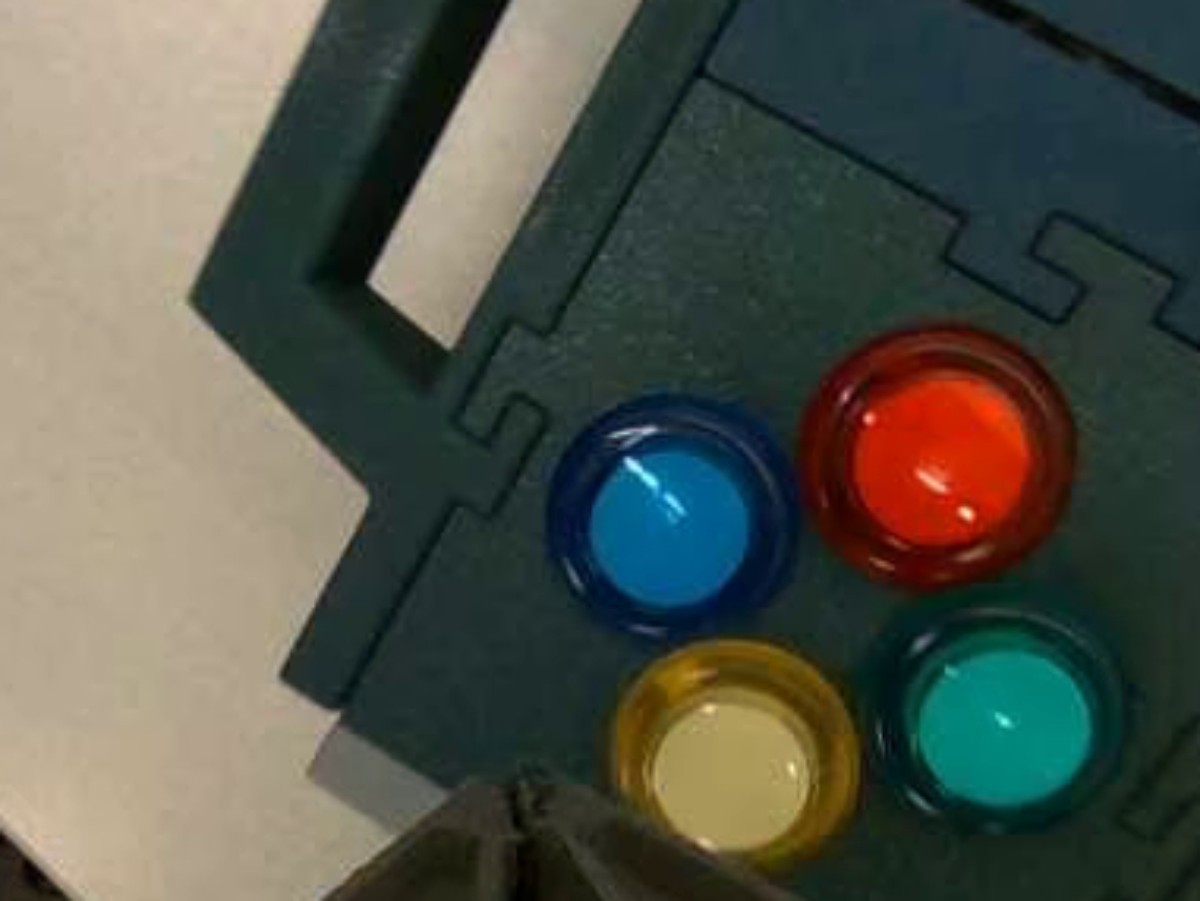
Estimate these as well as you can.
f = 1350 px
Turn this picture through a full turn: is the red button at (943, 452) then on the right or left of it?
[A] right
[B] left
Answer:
A
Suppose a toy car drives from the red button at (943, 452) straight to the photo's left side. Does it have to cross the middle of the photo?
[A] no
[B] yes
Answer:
B
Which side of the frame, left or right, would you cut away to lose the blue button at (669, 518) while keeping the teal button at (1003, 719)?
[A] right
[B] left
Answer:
B
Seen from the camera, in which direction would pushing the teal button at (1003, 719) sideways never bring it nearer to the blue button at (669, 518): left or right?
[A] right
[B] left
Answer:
A
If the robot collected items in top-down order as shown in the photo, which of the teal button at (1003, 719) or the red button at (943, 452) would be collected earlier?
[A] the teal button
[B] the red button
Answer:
B
